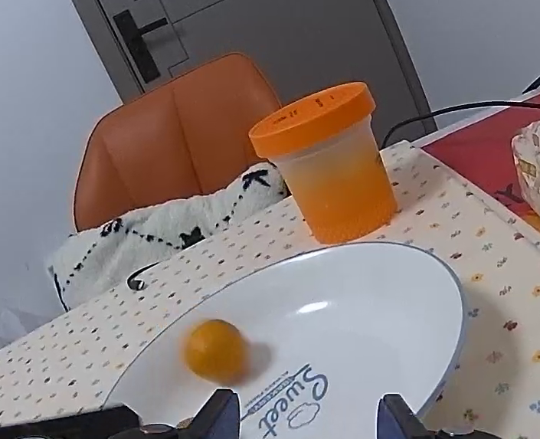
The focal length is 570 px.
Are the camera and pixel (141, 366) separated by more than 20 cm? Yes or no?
Yes
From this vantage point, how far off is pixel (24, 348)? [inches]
Around 23.4 in
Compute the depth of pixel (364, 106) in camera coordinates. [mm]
Around 427 mm
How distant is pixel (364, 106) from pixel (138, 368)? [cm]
Around 25.1 cm
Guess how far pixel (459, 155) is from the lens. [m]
Around 0.521 m
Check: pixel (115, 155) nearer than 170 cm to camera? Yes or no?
Yes
